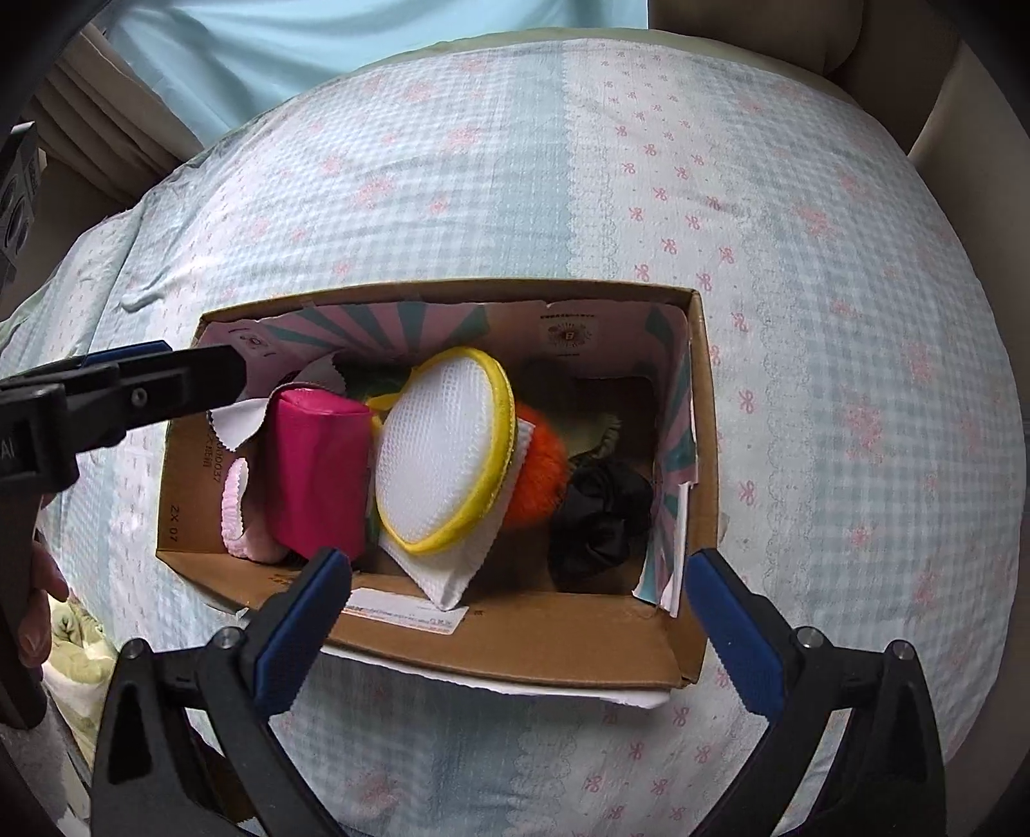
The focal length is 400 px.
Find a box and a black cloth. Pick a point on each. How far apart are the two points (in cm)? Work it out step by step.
Box: pixel (617, 640), depth ≈ 15.6 cm
Black cloth: pixel (606, 507), depth ≈ 19.7 cm
Gap across the image ≈ 5.5 cm
Depth gap = 19.7 - 15.6 = 4.1 cm
Straight-line distance = √(gap across the image² + depth gap²) = √(5.5² + 4.1²) = 6.9 cm
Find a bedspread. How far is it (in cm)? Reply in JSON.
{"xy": [516, 187], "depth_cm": 29.7}
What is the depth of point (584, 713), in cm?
20.4
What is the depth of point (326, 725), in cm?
22.8
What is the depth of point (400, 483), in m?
0.20
